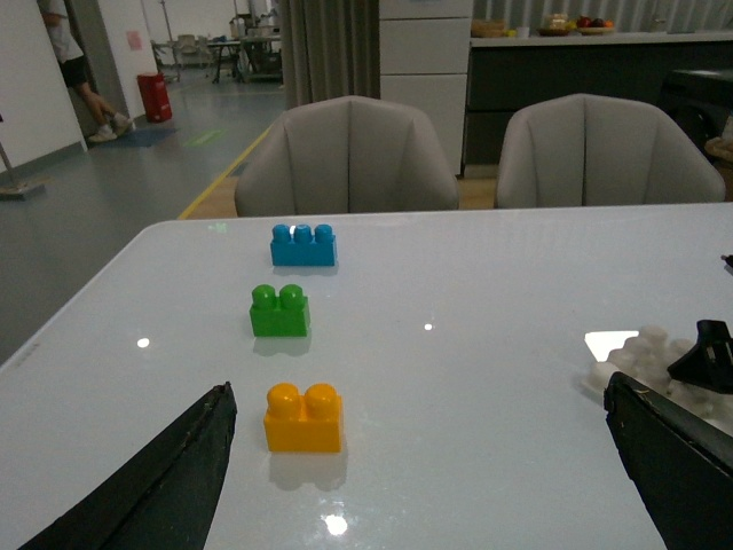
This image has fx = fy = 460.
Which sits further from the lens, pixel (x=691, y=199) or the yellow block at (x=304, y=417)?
That would be pixel (x=691, y=199).
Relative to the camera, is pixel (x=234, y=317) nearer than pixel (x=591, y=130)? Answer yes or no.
Yes.
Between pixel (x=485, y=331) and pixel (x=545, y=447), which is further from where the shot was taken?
Probably pixel (x=485, y=331).
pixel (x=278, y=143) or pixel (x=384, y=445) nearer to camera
Pixel (x=384, y=445) is in front.
